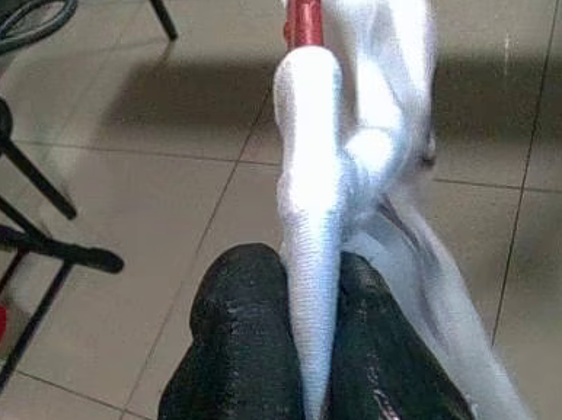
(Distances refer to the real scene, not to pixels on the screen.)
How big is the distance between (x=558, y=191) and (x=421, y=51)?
3.177 feet

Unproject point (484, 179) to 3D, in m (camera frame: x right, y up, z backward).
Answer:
(0.351, 0.052, -1.049)

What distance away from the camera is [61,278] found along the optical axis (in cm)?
117.5

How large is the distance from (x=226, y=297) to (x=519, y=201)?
1.019 metres

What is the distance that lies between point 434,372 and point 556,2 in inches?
52.85

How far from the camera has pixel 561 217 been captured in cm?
97.2

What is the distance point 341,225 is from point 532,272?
3.099ft

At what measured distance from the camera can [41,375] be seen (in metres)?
1.068

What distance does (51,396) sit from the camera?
1.031 m

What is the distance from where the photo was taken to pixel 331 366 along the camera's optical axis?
0.067m

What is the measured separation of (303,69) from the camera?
80 millimetres

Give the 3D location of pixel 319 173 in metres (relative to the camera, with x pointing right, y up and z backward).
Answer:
(0.005, 0.004, -0.074)

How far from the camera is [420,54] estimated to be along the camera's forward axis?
0.427ft

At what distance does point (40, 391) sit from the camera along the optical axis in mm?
1044

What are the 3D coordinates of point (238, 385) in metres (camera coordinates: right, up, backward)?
(-0.005, -0.018, -0.060)

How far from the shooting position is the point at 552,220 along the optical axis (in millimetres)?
974

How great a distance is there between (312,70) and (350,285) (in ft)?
0.095
